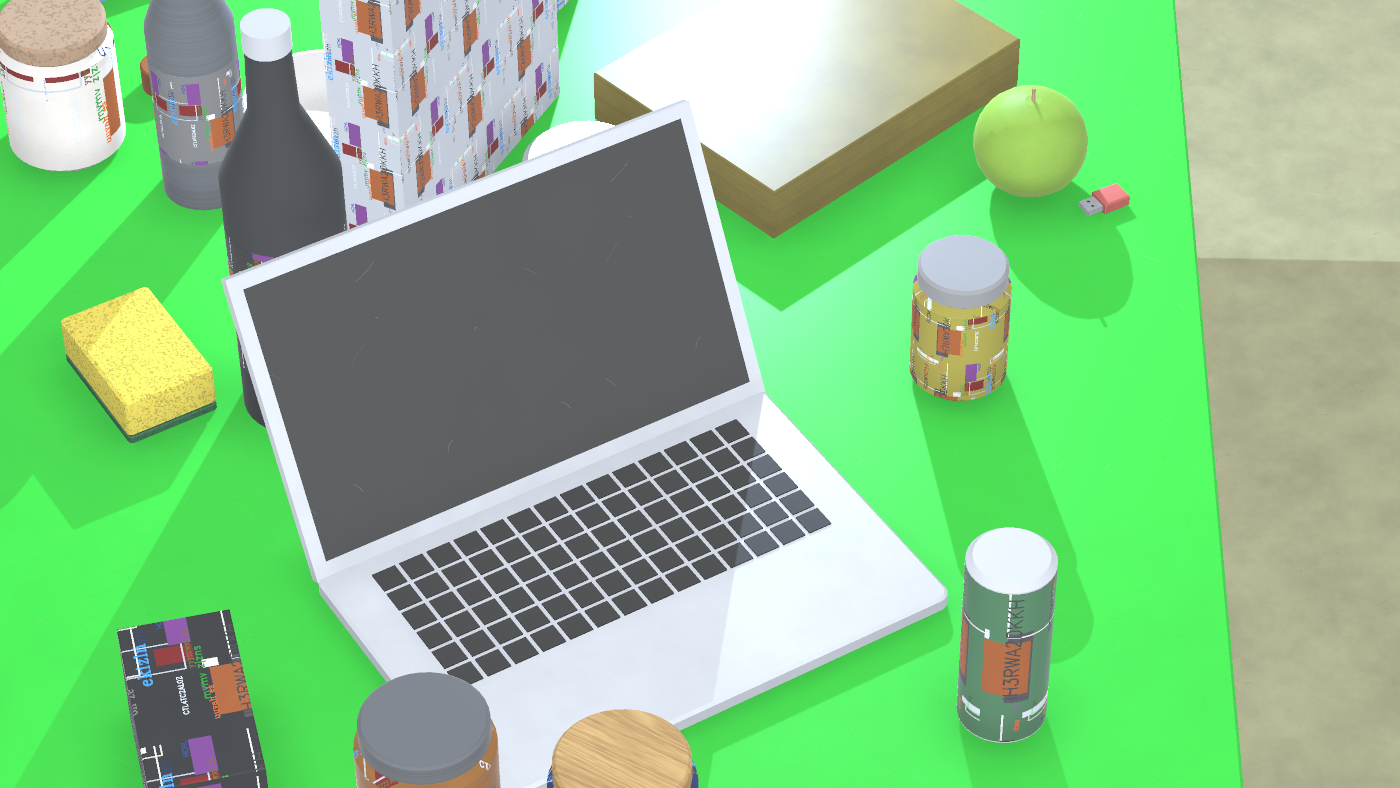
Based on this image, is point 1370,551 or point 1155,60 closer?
point 1155,60

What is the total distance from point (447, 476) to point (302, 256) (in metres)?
0.172

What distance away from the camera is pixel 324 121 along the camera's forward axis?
274.3 centimetres

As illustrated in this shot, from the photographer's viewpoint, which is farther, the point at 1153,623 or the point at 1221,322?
the point at 1221,322

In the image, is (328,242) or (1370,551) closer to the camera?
(328,242)

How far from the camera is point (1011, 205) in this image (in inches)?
105.46

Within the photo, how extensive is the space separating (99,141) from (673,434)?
1.594 feet

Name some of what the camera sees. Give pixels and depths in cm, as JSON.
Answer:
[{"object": "sponge", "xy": [139, 364], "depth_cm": 251.2}, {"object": "can", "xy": [1006, 634], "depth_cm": 225.1}]

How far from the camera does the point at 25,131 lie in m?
2.686

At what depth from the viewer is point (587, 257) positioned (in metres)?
2.450

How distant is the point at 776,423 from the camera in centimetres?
250.4

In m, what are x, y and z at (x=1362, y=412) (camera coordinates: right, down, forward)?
(0.625, 0.017, 3.712)

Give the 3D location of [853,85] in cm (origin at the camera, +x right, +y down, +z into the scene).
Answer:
(10.6, -21.2, 270.8)

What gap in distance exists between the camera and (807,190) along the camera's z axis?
104.44 inches

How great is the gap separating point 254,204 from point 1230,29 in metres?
1.959

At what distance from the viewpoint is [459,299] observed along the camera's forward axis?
2.414 m

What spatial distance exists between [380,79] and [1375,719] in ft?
4.244

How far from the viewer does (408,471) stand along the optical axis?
7.935ft
